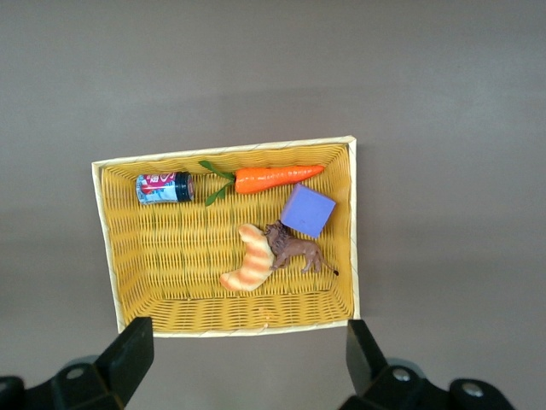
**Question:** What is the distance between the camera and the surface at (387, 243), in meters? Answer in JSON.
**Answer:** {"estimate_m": 0.555}

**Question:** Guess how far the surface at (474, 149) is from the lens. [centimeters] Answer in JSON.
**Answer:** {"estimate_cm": 53.1}

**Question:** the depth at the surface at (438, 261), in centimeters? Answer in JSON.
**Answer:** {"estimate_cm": 55.7}

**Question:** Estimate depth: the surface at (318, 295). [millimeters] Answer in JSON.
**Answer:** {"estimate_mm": 561}

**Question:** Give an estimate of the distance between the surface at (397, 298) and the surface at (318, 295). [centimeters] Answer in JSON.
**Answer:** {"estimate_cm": 13.7}

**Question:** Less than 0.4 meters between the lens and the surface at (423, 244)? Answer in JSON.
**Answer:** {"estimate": false}

